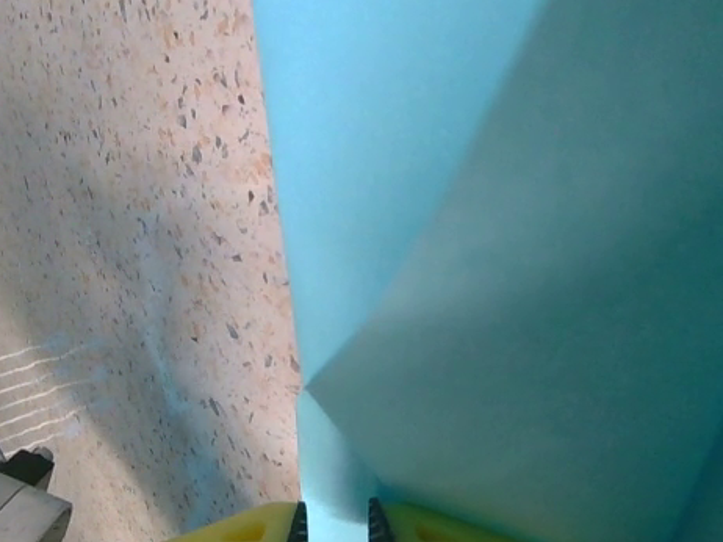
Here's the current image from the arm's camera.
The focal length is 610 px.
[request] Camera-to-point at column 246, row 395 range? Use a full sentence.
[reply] From the viewpoint of this photo, the point at column 246, row 395 is 12.5 centimetres away.
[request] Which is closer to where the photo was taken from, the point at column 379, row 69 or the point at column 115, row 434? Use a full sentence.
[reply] Between the point at column 379, row 69 and the point at column 115, row 434, the one closer to the camera is the point at column 379, row 69.
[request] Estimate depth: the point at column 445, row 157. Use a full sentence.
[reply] Measured from the camera, the point at column 445, row 157 is 6.8 centimetres away.
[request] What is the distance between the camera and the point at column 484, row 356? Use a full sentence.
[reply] The point at column 484, row 356 lies at roughly 7.1 centimetres from the camera.
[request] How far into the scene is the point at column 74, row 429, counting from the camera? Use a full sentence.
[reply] The distance from the camera to the point at column 74, row 429 is 27.6 centimetres.
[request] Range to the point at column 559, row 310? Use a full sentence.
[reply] Measured from the camera, the point at column 559, row 310 is 6.3 centimetres away.
